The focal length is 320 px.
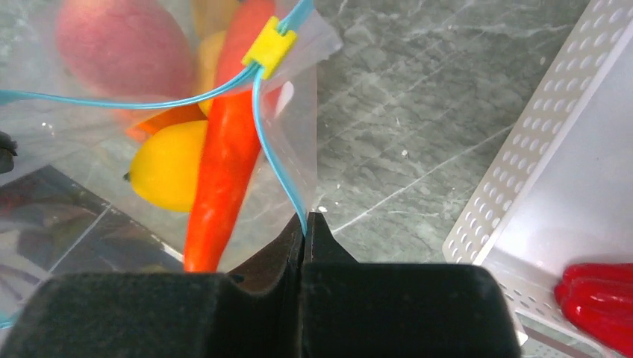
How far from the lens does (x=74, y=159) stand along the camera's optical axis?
0.345 meters

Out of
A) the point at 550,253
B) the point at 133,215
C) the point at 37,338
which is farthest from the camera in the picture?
the point at 133,215

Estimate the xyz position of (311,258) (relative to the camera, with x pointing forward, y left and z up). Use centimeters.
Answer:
(8.8, 0.3, -2.2)

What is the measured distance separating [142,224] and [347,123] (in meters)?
0.250

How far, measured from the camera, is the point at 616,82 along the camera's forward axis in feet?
0.837

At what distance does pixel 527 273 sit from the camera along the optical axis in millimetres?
305

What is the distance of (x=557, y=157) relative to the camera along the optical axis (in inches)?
10.85

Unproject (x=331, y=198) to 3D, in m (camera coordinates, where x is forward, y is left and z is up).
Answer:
(0.316, -0.009, -0.020)

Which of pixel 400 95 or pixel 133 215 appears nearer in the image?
pixel 400 95

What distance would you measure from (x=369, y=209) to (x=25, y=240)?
0.394m

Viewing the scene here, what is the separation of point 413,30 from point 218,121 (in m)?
0.182

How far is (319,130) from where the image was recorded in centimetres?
30.1

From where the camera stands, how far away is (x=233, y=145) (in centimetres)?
18.5

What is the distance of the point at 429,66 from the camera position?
273 mm

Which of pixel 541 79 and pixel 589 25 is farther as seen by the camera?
pixel 541 79

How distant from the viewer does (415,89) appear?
11.00 inches

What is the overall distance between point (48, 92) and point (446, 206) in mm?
413
